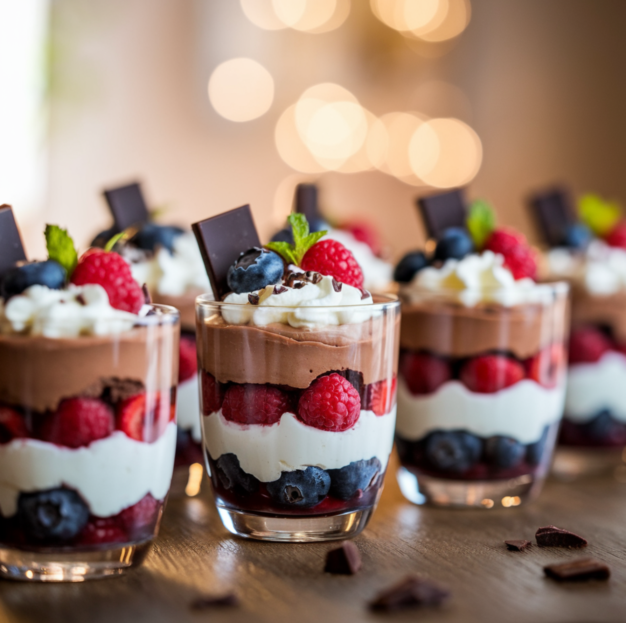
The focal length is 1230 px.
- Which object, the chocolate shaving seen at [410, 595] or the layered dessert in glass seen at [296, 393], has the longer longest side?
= layered dessert in glass
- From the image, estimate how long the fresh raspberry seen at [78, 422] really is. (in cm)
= 2.3
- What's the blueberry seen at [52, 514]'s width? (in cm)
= 2.3
